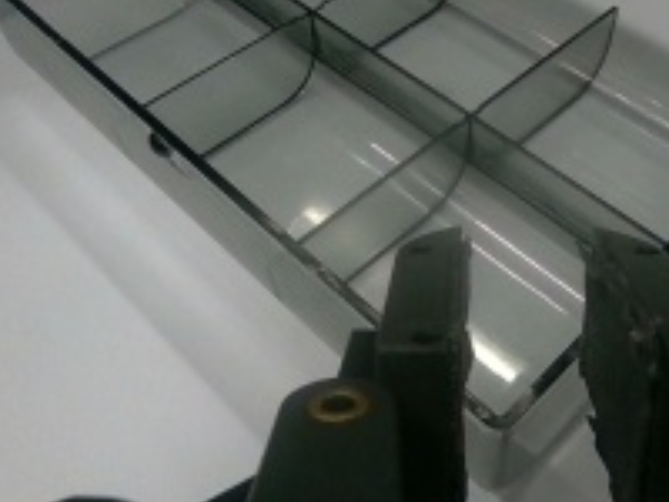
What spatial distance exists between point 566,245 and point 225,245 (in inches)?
3.24

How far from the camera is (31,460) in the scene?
0.16m

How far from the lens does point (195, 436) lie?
0.16m

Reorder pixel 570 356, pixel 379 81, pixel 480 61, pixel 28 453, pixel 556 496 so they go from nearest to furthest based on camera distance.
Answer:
pixel 570 356 < pixel 556 496 < pixel 28 453 < pixel 379 81 < pixel 480 61

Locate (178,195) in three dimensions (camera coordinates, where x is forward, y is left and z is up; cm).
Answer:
(18.3, 3.6, 1.3)

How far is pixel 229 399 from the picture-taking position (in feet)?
0.54

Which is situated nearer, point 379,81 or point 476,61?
point 379,81

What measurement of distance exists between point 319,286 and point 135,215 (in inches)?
3.99

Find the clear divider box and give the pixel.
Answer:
[306, 306]

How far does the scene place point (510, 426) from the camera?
10.1cm

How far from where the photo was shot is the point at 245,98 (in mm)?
203

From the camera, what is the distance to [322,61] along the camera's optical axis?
0.21 meters

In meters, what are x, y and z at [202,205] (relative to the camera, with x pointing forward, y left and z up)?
(0.165, 0.028, 0.010)

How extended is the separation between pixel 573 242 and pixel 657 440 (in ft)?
0.35

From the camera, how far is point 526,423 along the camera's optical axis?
9.3 cm

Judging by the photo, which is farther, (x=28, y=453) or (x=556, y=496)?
(x=28, y=453)

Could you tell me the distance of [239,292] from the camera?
0.18 m

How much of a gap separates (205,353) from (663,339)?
0.12 metres
